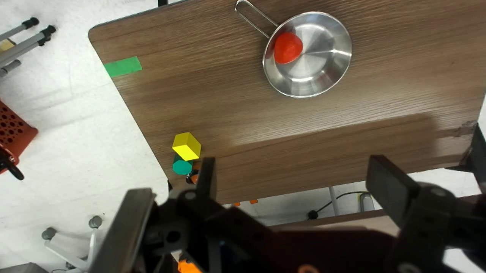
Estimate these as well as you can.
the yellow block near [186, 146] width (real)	1.8in
